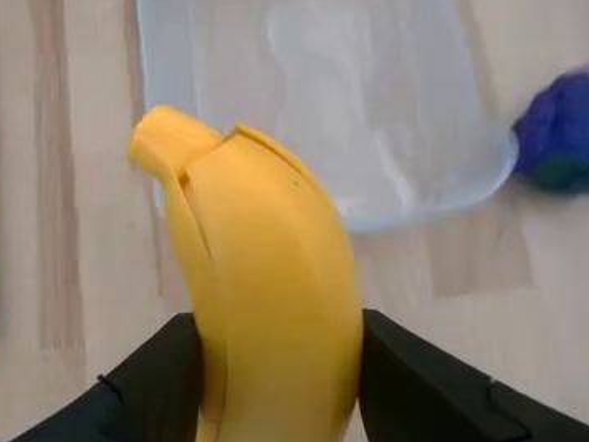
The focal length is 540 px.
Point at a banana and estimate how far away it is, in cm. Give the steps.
Location: (260, 242)
Edges: (198, 323), (360, 301)
Apparent span = sqrt((360 - 198)^2 + (323 - 301)^2) = 163 px
True span: about 2.9 cm
Depth = focal length * true span / apparent span = 540 * 2.9 / 163 = 9.6 cm
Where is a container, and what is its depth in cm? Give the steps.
Location: (305, 43)
Edges: (144, 86), (475, 86)
Apparent span = 475 - 144 = 331 px
True span: about 18.3 cm
Depth = focal length * true span / apparent span = 540 * 18.3 / 331 = 29.9 cm
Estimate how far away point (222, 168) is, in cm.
9.4
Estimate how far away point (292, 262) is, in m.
0.092
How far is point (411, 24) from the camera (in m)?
0.296
